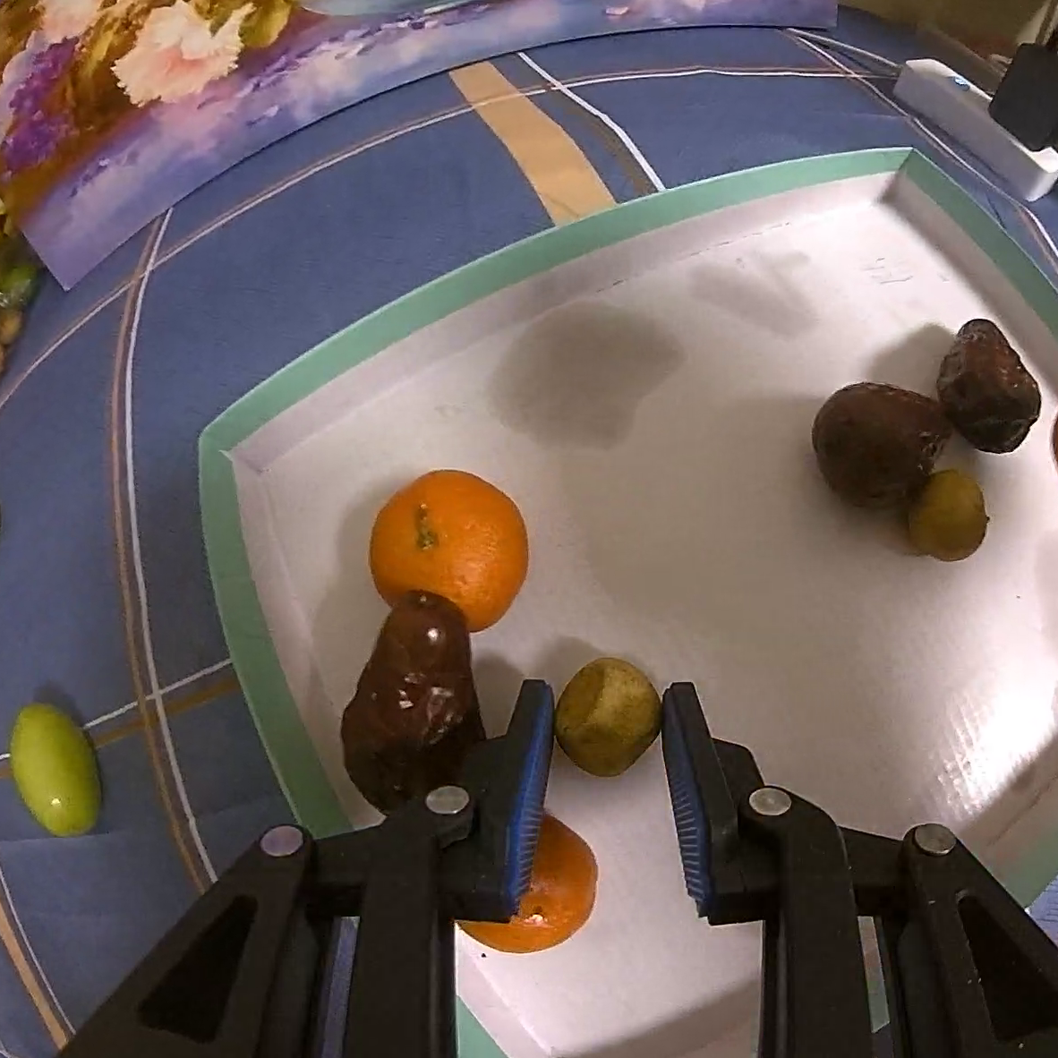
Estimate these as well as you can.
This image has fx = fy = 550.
Which piece, left or right, would the small yellow-green fruit located at (606,727) land in if the picture were sliced top to bottom at a point between the brown pear-shaped fruit located at (412,717) and the small yellow-green fruit located at (606,727)?
A) left B) right
B
Would choosing the small yellow-green fruit located at (606,727) be an error if the request was for whichever of the small yellow-green fruit located at (606,727) and the brown pear-shaped fruit located at (412,717) is further right in the image?
A) yes B) no
B
